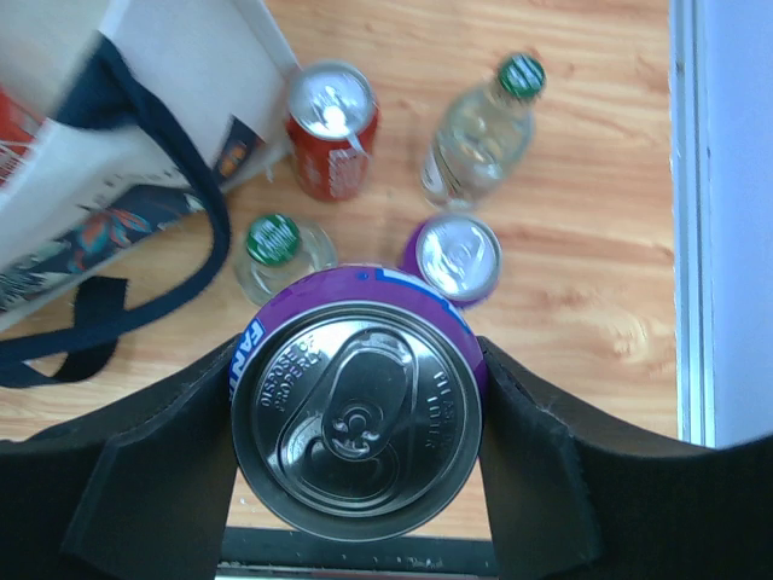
the purple can depth estimate (centimetres): 10.5
grip width for the purple can (centimetres): 5.7
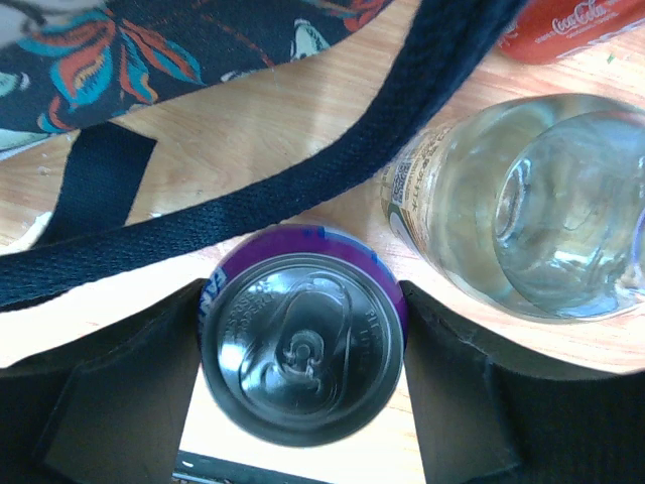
the upright purple can depth estimate (centimetres): 11.4
grip width for the upright purple can (centimetres): 6.2
